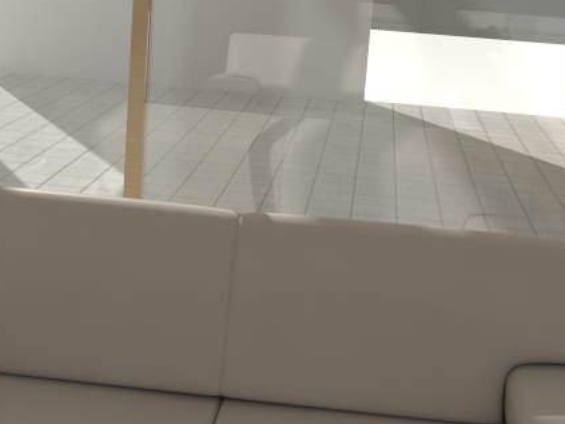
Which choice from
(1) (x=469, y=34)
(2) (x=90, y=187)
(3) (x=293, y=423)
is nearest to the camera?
(3) (x=293, y=423)

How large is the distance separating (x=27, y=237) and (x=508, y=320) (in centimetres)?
116

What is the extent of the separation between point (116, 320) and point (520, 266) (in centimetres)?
96

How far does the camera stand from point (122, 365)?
2.82 m

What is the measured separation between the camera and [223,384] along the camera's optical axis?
9.21ft

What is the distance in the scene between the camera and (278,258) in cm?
283

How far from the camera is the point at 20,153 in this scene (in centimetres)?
373

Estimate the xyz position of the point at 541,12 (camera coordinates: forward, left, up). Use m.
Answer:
(3.47, -0.76, 0.58)

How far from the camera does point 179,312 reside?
9.26 feet

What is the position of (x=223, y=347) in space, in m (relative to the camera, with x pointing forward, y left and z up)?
(2.81, 0.14, -0.32)

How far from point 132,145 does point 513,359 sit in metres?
1.45

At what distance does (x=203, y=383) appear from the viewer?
2.81 meters

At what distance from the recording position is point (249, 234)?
9.36 ft

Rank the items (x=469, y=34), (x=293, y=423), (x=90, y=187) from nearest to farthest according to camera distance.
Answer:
1. (x=293, y=423)
2. (x=469, y=34)
3. (x=90, y=187)

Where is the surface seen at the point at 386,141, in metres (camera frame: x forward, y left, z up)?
(3.59, -0.32, 0.22)

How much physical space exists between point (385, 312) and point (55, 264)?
797 millimetres

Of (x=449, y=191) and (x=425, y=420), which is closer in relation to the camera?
(x=425, y=420)

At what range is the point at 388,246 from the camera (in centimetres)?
283

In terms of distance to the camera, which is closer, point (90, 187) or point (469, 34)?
point (469, 34)

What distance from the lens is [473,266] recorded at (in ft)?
9.21

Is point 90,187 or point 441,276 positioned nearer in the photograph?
point 441,276

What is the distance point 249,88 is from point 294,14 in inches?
10.5

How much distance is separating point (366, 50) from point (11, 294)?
1.32m
